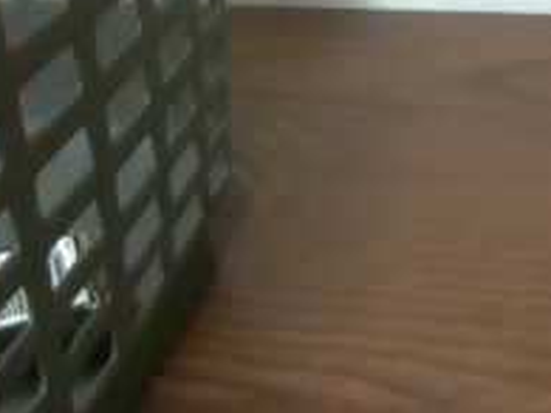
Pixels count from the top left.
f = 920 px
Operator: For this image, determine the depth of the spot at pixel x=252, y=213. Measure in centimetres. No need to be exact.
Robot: 43 cm.
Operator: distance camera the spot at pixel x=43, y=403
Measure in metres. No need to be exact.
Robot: 0.26 m.
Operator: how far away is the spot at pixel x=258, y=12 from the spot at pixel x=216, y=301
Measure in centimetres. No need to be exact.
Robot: 30 cm.
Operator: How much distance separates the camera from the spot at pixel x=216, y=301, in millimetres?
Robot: 385 mm.
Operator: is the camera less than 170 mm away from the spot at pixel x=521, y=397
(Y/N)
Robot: N.
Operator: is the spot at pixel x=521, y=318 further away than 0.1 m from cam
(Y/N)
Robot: Y.
